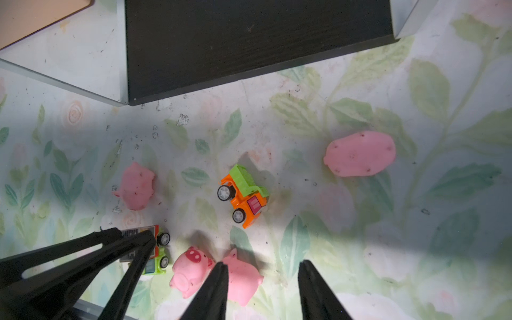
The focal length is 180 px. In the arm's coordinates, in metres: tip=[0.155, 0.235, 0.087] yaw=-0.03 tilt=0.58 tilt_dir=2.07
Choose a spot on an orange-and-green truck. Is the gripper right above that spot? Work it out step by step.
Orange-and-green truck: at (239, 189)
Spot straight below the gripper: (285, 225)
Gap right in the image ≈ -0.036 m
Gap up in the image ≈ 0.033 m
Image right, in the arm's axes = (cos(yaw), sin(yaw)) = (cos(-0.03), sin(-0.03)) = (1.000, -0.030)
Image up, in the arm's axes = (-sin(yaw), cos(yaw)) = (0.030, 1.000)
Move = gap right × image right + gap up × image up = -0.036 × (1.000, -0.030) + 0.033 × (0.030, 1.000) = (-0.035, 0.034) m
Goal = tip + move = (0.155, 0.235) + (-0.035, 0.034) = (0.120, 0.269) m
Distance to move = √((-0.035)² + 0.034²) = 0.049 m
Lined up (within 0.02 m)? 0.049 ≥ 0.02, so no
